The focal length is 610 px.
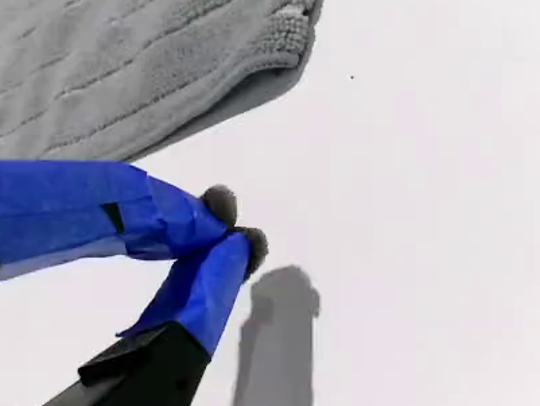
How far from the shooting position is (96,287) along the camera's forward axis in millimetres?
209

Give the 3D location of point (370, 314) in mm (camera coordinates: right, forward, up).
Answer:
(23, 137, -25)

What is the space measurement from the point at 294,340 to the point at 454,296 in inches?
1.67

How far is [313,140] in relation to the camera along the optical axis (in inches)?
6.43

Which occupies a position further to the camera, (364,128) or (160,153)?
(160,153)

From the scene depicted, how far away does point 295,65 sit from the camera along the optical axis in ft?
0.570

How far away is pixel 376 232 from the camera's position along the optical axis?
0.142 m

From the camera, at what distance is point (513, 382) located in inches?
4.46

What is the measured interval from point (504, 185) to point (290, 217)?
2.24 inches

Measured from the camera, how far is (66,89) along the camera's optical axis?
10.09 inches

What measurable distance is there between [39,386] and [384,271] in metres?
0.136

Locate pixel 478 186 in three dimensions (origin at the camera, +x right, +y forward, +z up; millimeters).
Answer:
(44, 128, 3)

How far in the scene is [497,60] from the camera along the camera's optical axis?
134mm

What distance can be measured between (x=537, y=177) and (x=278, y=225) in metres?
0.068

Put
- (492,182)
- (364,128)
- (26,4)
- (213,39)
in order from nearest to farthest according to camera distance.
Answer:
(492,182) → (364,128) → (213,39) → (26,4)

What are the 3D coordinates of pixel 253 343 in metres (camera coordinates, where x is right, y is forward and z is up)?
(-0.004, 0.157, -0.036)

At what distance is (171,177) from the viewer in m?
0.199

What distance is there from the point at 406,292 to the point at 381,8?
7.7 centimetres

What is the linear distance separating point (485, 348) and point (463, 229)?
2.4 centimetres

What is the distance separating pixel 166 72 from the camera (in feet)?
0.705

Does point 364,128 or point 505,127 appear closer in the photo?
point 505,127

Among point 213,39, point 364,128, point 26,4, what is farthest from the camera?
point 26,4

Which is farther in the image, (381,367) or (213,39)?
(213,39)
